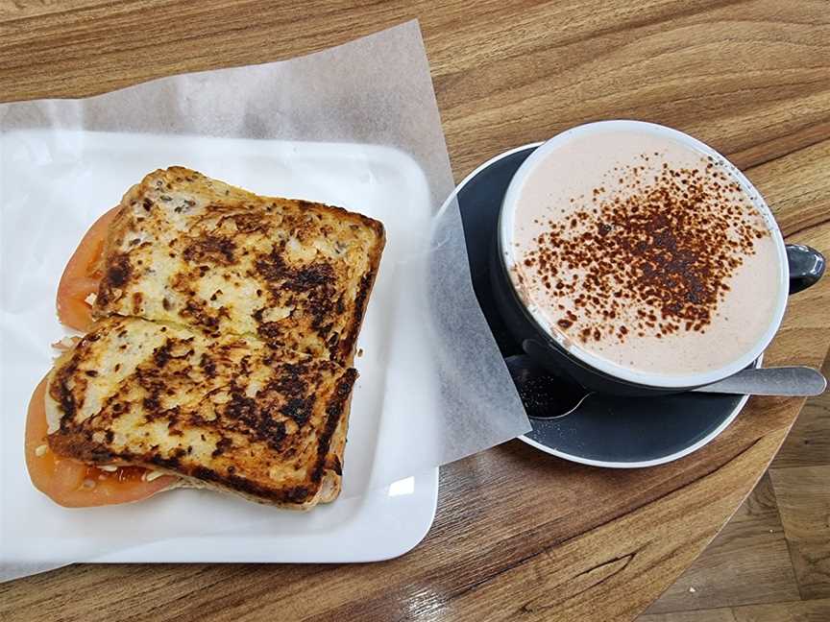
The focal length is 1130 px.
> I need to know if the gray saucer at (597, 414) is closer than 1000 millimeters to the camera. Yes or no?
Yes.
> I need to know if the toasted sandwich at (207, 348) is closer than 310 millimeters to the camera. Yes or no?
No.
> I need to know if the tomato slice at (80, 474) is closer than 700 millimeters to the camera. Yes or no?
Yes.
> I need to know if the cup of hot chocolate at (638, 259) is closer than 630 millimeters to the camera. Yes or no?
Yes.
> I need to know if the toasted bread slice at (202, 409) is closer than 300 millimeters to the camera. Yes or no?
No.
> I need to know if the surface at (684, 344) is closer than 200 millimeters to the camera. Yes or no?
No.
